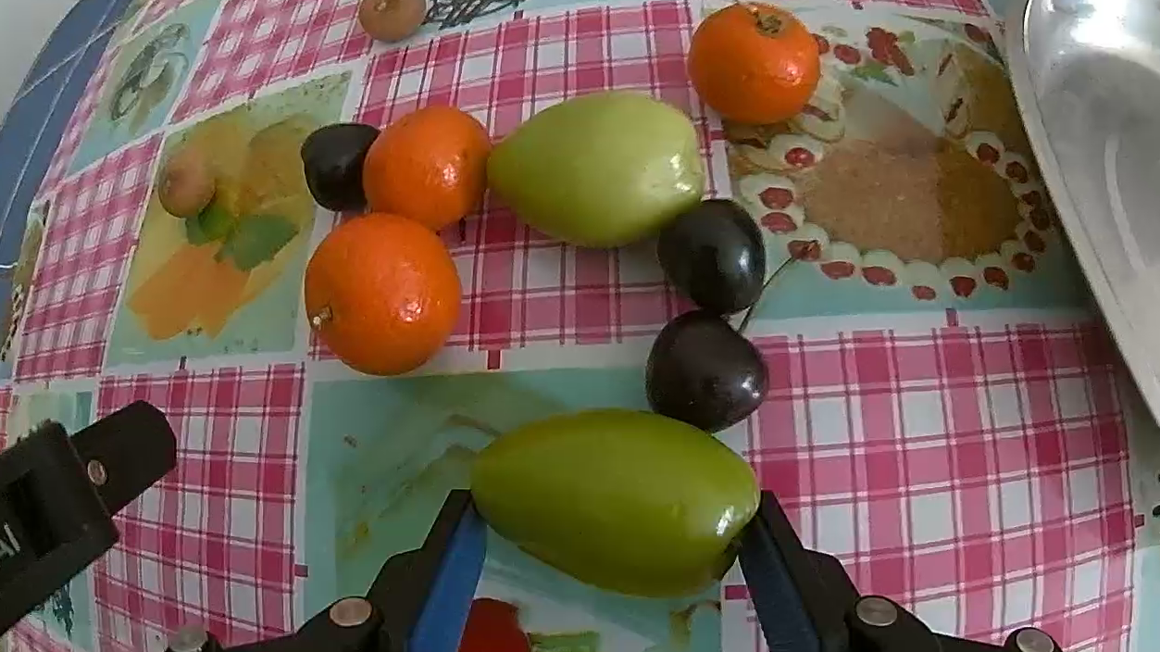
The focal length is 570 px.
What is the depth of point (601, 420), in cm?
10.7
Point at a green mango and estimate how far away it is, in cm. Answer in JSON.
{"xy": [627, 500], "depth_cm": 9.7}
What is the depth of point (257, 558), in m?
0.138
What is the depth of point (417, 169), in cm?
13.1
